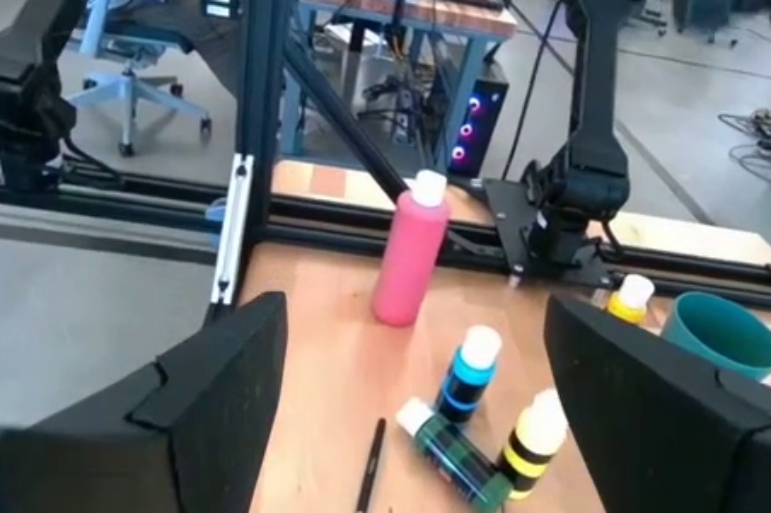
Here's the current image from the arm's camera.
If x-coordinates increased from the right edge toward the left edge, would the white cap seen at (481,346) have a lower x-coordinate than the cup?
no

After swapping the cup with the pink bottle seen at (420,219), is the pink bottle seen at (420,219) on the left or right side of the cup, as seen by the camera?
right

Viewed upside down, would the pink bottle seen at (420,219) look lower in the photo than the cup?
yes

